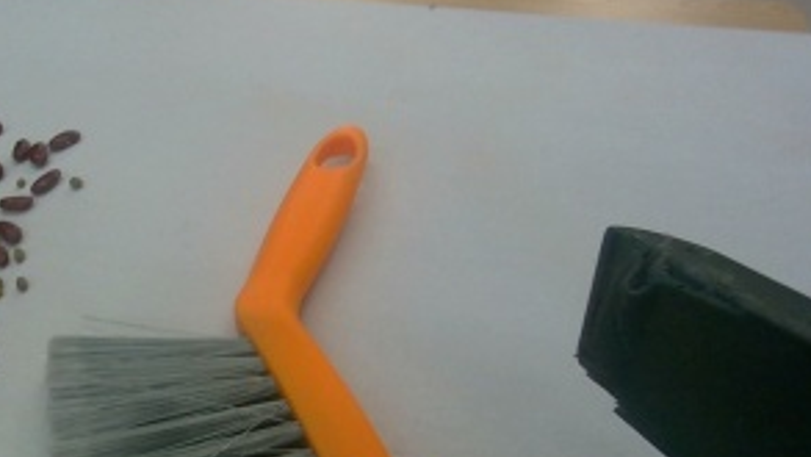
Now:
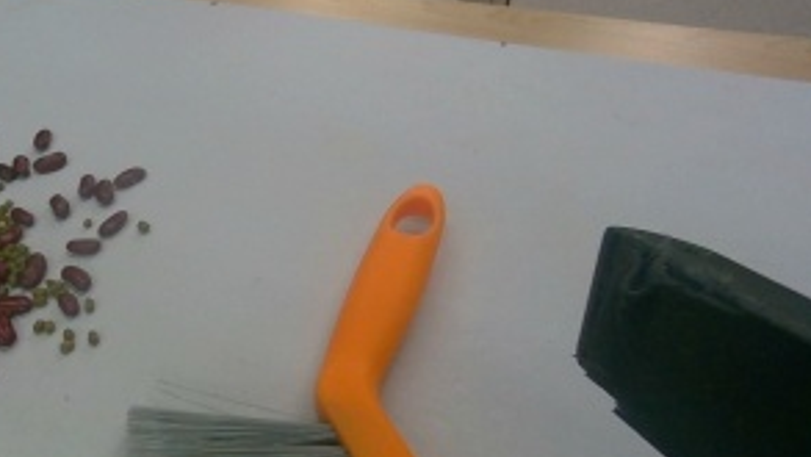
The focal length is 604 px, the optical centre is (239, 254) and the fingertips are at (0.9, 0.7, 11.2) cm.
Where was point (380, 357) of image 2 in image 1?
[302, 278]
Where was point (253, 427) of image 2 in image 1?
[172, 346]
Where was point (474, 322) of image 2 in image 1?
[398, 247]
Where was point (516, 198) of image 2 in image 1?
[441, 138]
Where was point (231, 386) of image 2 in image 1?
[156, 317]
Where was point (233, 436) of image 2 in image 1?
[153, 354]
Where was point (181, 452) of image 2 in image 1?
[100, 372]
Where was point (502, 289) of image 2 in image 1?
[426, 217]
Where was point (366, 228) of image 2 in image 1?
[292, 169]
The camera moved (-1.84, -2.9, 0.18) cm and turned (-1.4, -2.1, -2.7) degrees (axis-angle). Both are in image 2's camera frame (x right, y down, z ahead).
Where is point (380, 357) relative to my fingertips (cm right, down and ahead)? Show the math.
Match in image 1: (302, 278)
Lens distortion: small
Without the rotation = (302, 278) rotated by (1.4, 2.1, 2.7) degrees = (324, 267)
Shift in y = 267 − 357 = -90 px
Pixels from centre = 267 − 254 = 13 px
Depth = (focal length × move down − pixels from centre × move ahead) ÷ shift = (604 × (-2.9) − 13 × 0.18) ÷ (-90) = (-1751.6 − 2.34) ÷ (-90) = -1753.94 ÷ (-90) = 19.5 cm
Right of the camera = (x − centre x) × depth ÷ focal length = (380 − 239) × 19.5 ÷ 604 = 4.6 cm
Down from the camera = (y − centre y) × depth ÷ focal length = (357 − 254) × 19.5 ÷ 604 = 3.3 cm
Offset = (right, down, depth) − fingertips = (4.6, 3.3, 19.5) − (0.9, 0.7, 11.2) = (3.7, 2.6, 8.3) cm
Between the fingers? no
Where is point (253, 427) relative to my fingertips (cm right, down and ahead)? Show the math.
Match in image 1: (172, 346)
Lens distortion: small
Without the rotation = (172, 346) rotated by (1.4, 2.1, 2.7) degrees = (191, 328)
Shift in y = 328 − 427 = -99 px
Pixels from centre = 328 − 254 = 74 px
Depth = (focal length × move down − pixels from centre × move ahead) ÷ shift = (604 × (-2.9) − 74 × 0.18) ÷ (-99) = (-1751.6 − 13.32) ÷ (-99) = -1764.92 ÷ (-99) = 17.8 cm
Right of the camera = (x − centre x) × depth ÷ focal length = (253 − 239) × 17.8 ÷ 604 = 0.4 cm
Down from the camera = (y − centre y) × depth ÷ focal length = (427 − 254) × 17.8 ÷ 604 = 5.1 cm
Offset = (right, down, depth) − fingertips = (0.4, 5.1, 17.8) − (0.9, 0.7, 11.2) = (-0.5, 4.4, 6.6) cm
Between the fingers? no
